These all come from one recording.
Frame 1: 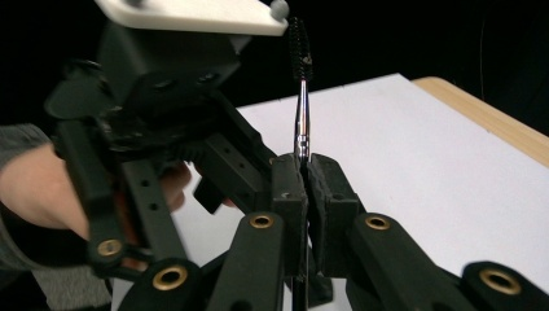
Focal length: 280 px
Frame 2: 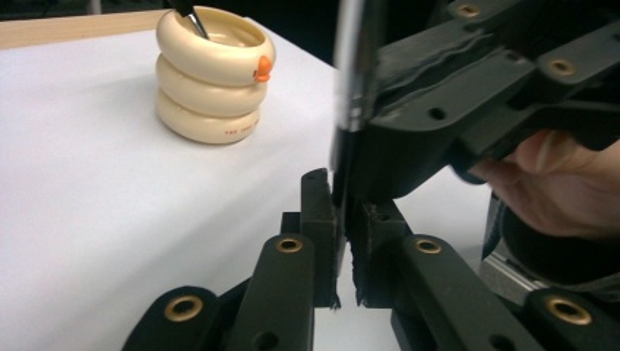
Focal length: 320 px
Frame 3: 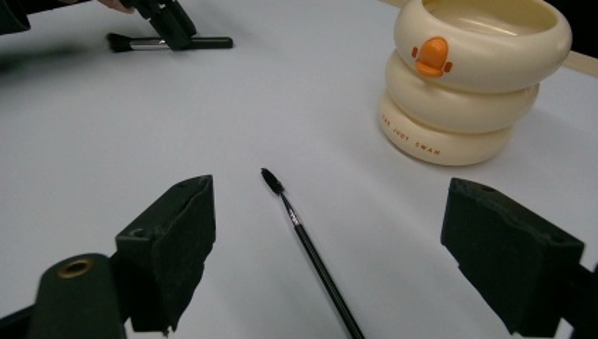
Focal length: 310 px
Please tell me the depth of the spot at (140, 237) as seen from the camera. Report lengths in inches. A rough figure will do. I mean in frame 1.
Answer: 4
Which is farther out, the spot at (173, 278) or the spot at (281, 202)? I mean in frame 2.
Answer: spot at (281, 202)
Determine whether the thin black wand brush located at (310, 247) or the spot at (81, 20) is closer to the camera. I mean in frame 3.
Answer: thin black wand brush located at (310, 247)
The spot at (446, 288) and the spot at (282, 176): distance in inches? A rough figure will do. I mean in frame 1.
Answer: 2
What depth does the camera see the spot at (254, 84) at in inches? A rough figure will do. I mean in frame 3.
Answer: 12
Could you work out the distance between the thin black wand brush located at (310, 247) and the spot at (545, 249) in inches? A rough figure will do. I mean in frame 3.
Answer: 5
